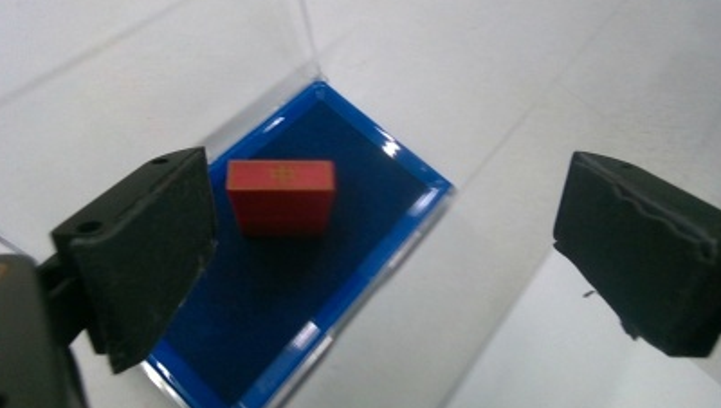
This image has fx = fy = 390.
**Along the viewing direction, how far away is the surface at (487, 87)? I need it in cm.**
approx. 22.7 centimeters

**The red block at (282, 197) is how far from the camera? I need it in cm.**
approx. 12.3 centimeters

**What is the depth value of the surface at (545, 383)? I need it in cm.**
approx. 16.3 centimeters

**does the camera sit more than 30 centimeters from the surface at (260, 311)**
no

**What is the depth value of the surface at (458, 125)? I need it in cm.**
approx. 21.2 centimeters

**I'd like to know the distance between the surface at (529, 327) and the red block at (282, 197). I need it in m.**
approx. 0.124 meters

